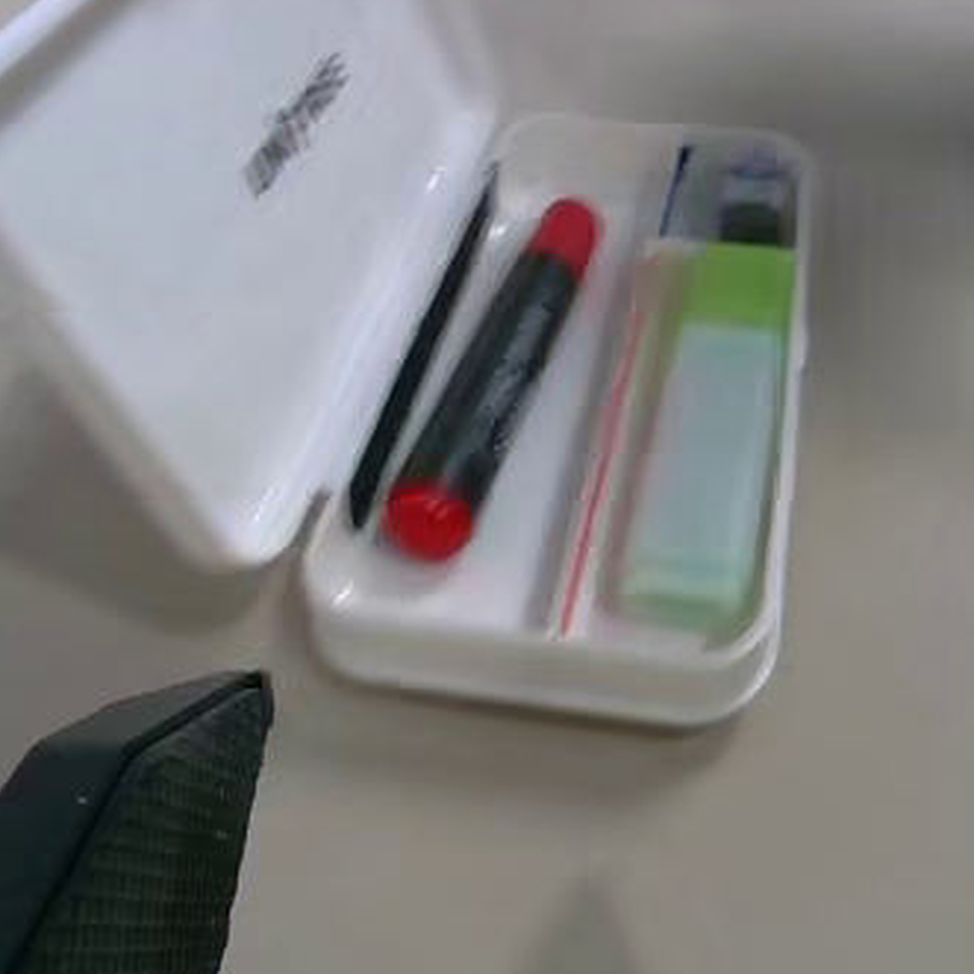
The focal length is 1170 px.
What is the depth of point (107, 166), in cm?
18.3
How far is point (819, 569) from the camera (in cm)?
24.0
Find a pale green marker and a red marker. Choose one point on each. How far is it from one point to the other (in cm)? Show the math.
Pale green marker: pixel (695, 537), depth ≈ 22.4 cm
Red marker: pixel (454, 463), depth ≈ 22.4 cm
Difference across the image ≈ 4.8 cm
Depth difference = 22.4 - 22.4 = 0.0 cm
Total distance = sqrt(difference across the image^2 + depth difference^2) = sqrt(4.8^2 + 0.0^2) = 4.8 cm
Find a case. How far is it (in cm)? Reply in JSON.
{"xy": [213, 169], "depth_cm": 21.0}
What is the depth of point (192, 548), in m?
0.19
